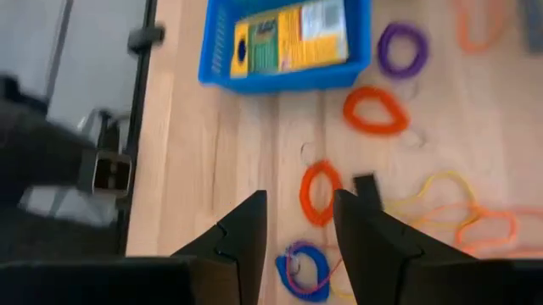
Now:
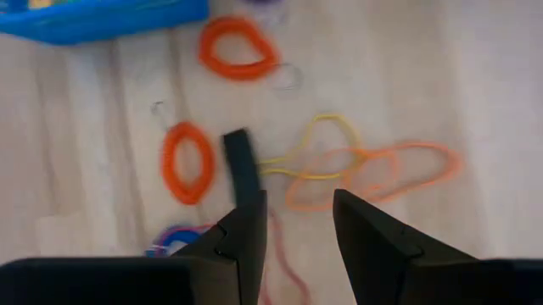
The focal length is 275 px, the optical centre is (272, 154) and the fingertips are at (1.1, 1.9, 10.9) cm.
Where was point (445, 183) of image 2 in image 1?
out of view
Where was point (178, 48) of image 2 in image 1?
[325, 105]
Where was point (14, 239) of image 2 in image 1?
[177, 229]
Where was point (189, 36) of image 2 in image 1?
[335, 96]
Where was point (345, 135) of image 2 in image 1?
[463, 193]
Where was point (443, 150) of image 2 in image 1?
out of view
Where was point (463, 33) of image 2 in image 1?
out of view
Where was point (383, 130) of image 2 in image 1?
[502, 194]
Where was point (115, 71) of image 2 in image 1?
[274, 116]
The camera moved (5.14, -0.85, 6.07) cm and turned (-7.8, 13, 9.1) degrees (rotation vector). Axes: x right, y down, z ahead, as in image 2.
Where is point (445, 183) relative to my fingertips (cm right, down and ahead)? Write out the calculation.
Match in image 1: out of view, so can't triangulate
Depth ≈ 18.2 cm
Right of the camera = (x − centre x) × depth / focal length = (445 − 272) × 18.2 / 275 = 11.4 cm
Down from the camera = (y − centre y) × depth / focal length = (183 − 154) × 18.2 / 275 = 1.9 cm
Offset = (right, down, depth) − fingertips = (11.4, 1.9, 18.2) − (1.1, 1.9, 10.9) = (10.3, 0.0, 7.3) cm
Between the fingers? no
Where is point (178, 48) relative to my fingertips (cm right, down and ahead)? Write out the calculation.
Match in image 1: (325, 105)
Lens distortion: small
Corrected for the turn = (325, 105) rotated by (7.8, -13, -9.1) degrees = (251, 63)
Parallax in x = 251 − 178 = 73 px
Pixels from centre = 251 − 272 = -21 px
Depth = (focal length × move right − pixels from centre × move ahead) / parallax = (275 × 5.14 − (-21) × 6.07) / 73 = (1413.5 − (-127.47)) / 73 = 1540.97 / 73 = 21.1 cm
Right of the camera = (x − centre x) × depth / focal length = (178 − 272) × 21.1 / 275 = -7.2 cm
Down from the camera = (y − centre y) × depth / focal length = (48 − 154) × 21.1 / 275 = -8.1 cm
Offset = (right, down, depth) − fingertips = (-7.2, -8.1, 21.1) − (1.1, 1.9, 10.9) = (-8.3, -10.0, 10.2) cm
Between the fingers? no
